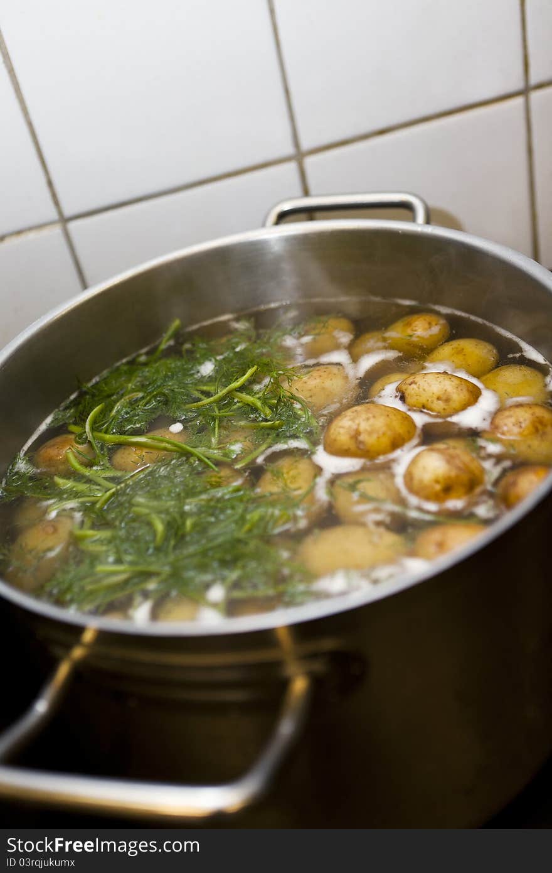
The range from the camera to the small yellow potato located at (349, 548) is 22.1 inches.
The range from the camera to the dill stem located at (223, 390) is 26.9 inches.
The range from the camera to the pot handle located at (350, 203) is 27.5 inches.
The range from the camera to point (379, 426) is 24.3 inches.
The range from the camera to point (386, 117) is 29.9 inches.
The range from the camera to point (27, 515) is 25.4 inches.
